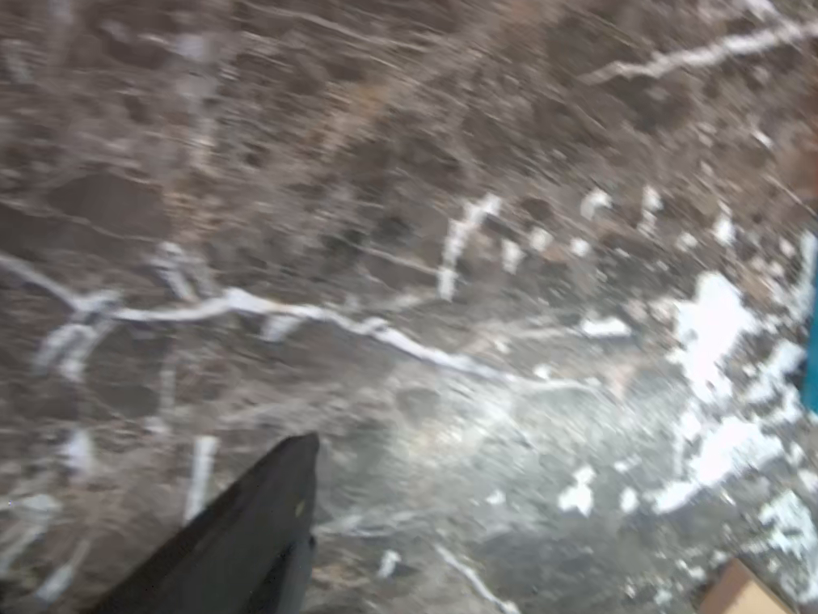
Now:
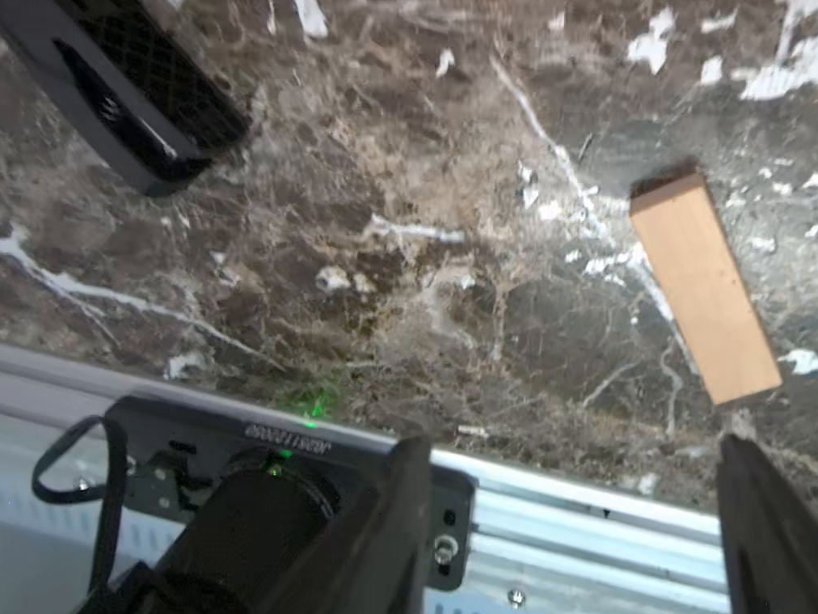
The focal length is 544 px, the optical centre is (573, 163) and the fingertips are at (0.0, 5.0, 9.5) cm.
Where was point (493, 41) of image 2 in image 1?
[436, 530]
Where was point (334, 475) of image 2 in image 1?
out of view
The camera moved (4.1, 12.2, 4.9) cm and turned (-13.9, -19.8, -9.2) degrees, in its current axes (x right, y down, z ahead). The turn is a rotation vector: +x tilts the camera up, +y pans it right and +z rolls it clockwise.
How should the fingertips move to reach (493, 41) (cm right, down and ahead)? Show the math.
Same point in image 1: (436, 530)
Lens distortion: small, but non-square pixels can throw off triangulation
Depth ≈ 20.9 cm
Right of the camera ≈ -3.1 cm
Down from the camera ≈ -4.4 cm
Offset = (right, down, depth) − fingertips = (-3.1, -4.4, 20.9) − (0.0, 5.0, 9.5) = (-3.1, -9.4, 11.4) cm
If I closed now, would that point be between the fingertips? no
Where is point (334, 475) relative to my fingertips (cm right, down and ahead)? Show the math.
Same point in image 1: out of view, so can't triangulate
Depth ≈ 27.7 cm
Right of the camera ≈ -12.2 cm
Down from the camera ≈ 14.9 cm
Offset = (right, down, depth) − fingertips = (-12.2, 14.9, 27.7) − (0.0, 5.0, 9.5) = (-12.2, 9.9, 18.2) cm
If I closed now, would that point be between the fingertips? no
